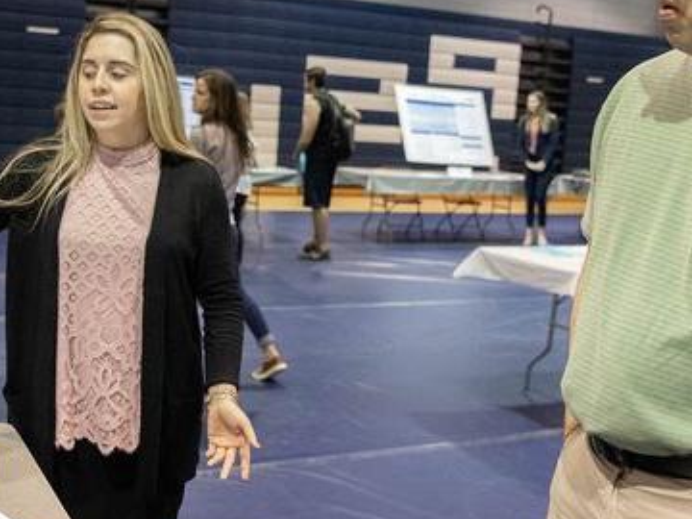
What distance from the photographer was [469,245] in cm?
962

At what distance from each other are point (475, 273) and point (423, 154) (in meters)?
4.96

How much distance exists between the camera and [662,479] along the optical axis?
131 cm

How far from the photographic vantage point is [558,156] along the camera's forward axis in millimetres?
9941

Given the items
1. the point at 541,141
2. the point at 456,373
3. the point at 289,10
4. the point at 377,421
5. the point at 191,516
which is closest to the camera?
the point at 191,516

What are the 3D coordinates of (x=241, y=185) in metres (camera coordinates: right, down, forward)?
(-0.72, -0.51, 6.40)

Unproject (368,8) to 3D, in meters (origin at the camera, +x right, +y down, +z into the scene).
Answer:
(0.29, -3.38, 12.62)

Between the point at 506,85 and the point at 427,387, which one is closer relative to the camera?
the point at 427,387

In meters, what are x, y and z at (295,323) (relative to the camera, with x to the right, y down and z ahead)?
(-0.32, 0.39, 5.76)

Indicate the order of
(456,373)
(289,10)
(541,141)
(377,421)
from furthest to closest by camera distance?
(289,10) > (541,141) > (456,373) > (377,421)

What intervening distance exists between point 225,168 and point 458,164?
5.47m

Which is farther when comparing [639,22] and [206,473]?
[639,22]

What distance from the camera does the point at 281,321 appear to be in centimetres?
579

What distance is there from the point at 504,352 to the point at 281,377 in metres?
1.55

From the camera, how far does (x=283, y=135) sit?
12.4 metres

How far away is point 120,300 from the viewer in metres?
1.75

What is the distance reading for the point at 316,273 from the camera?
24.2 feet

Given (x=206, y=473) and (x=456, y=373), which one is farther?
(x=456, y=373)

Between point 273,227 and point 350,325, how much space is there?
4047 mm

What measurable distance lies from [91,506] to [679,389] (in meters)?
1.14

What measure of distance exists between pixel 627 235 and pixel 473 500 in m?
2.26

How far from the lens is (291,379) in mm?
4643

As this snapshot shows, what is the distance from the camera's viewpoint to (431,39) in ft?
43.2
